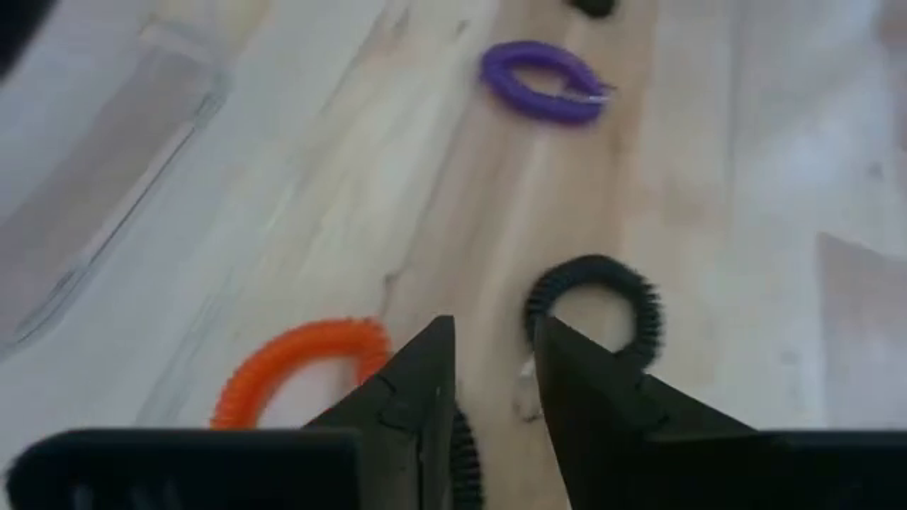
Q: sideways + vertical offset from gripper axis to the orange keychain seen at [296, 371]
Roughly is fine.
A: left: 6 centimetres and down: 3 centimetres
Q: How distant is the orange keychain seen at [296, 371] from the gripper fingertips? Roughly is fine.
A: about 7 centimetres
